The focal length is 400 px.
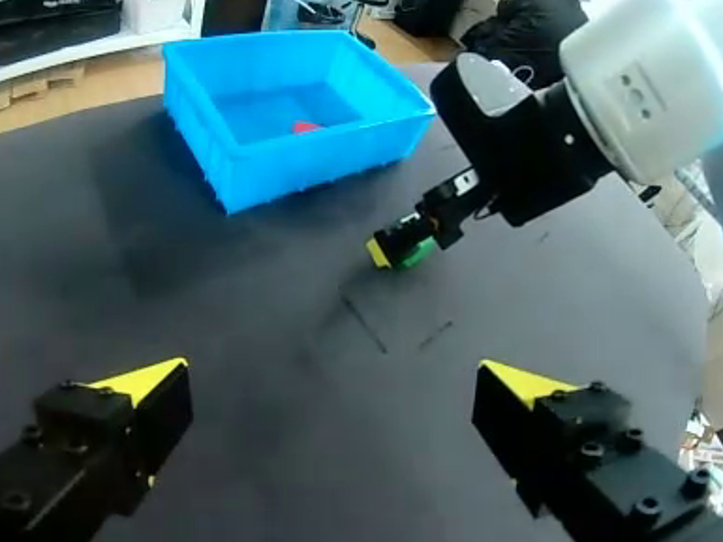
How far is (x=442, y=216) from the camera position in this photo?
0.242 meters

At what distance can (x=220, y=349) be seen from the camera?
0.780 ft

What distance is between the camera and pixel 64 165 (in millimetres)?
261

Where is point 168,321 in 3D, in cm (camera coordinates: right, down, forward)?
(-12.5, 3.6, 23.5)

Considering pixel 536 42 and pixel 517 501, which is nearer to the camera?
pixel 517 501

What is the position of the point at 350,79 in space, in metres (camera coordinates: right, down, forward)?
(-0.011, -0.224, 0.426)

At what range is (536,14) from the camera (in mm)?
1447

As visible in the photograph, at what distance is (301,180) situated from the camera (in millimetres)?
325

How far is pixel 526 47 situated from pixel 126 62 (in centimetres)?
189.7

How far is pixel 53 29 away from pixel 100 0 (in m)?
0.262

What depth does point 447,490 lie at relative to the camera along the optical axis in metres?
0.237

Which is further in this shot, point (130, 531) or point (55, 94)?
point (55, 94)

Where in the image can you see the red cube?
[305, 126]

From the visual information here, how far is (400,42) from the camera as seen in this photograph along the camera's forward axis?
7.980ft

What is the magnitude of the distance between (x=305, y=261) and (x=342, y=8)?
2271 millimetres

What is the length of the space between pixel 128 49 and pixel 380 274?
1928 mm

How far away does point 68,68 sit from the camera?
1.190 m

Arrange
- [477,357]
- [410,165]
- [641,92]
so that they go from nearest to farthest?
[641,92], [477,357], [410,165]
